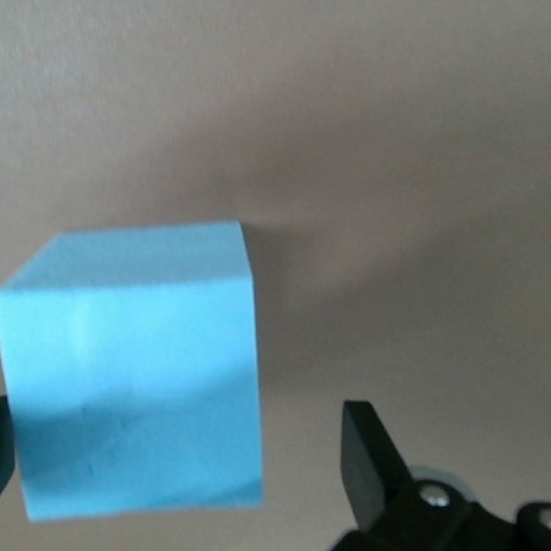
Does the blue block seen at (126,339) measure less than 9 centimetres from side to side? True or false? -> true
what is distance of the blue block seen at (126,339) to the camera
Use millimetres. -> 123
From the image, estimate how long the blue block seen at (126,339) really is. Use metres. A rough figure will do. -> 0.08
